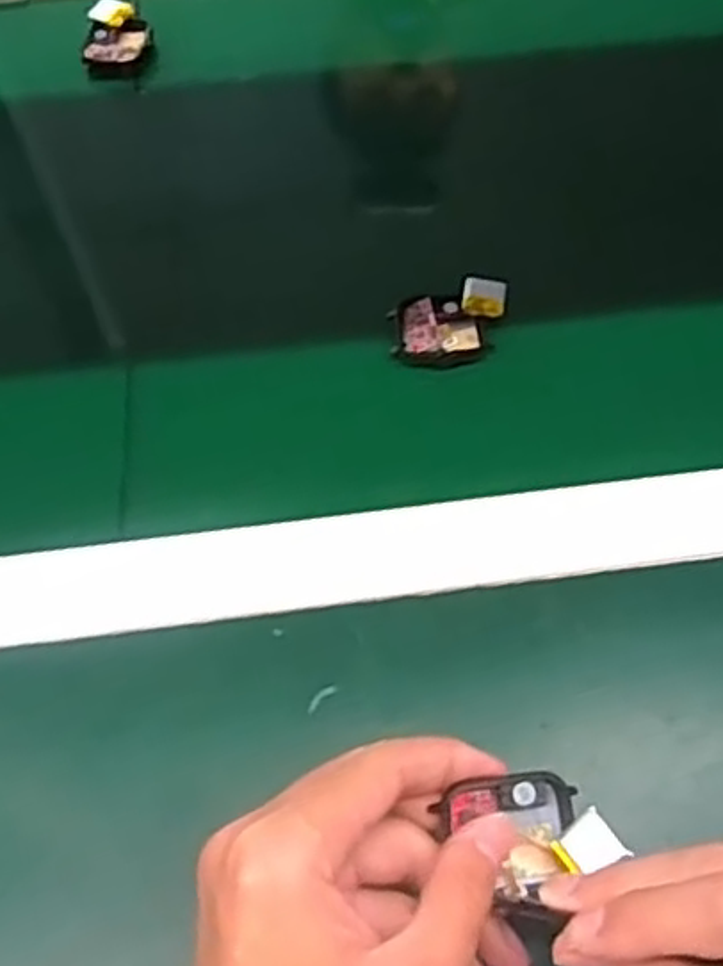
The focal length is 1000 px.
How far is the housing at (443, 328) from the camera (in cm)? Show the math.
Endpoints: (392, 316), (505, 315)
Real size ≈ 5.4 cm
Size in pixels = √((505 - 392)² + (316 - 315)²) = 113 px
Depth = focal length × real size / size in pixels = 1000 × 5.4 / 113 = 47.8 cm
